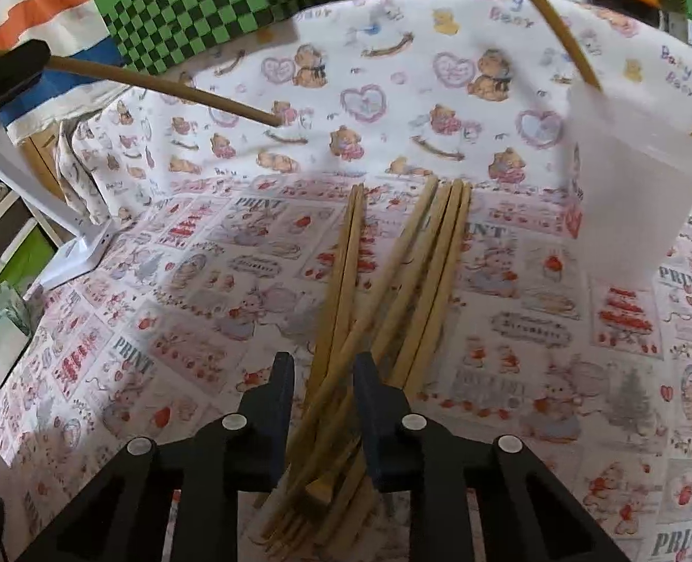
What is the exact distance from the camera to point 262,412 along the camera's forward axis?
81mm

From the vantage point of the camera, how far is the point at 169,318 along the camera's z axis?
195mm

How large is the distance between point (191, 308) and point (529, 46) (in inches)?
11.11

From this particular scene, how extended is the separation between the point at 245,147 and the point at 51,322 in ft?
0.954

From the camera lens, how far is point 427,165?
23.6 cm

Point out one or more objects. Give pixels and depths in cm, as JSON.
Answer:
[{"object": "tablecloth", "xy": [581, 344], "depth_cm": 12.5}]

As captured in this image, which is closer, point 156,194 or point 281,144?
point 281,144

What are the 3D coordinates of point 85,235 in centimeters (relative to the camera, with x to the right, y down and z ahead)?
(-31.2, -5.5, 28.5)

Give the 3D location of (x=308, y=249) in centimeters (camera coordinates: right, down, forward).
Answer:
(-2.5, -2.1, 21.1)

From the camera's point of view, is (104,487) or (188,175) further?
(188,175)

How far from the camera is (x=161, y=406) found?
149mm

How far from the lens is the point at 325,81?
205 millimetres

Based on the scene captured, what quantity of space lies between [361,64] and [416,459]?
0.751 ft

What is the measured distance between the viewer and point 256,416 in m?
0.079

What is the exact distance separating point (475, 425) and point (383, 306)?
7.8 cm

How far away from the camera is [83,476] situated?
11.8 cm

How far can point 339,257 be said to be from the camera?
7.80 inches

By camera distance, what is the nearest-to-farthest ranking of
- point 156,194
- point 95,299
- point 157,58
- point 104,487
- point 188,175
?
point 104,487
point 157,58
point 95,299
point 188,175
point 156,194
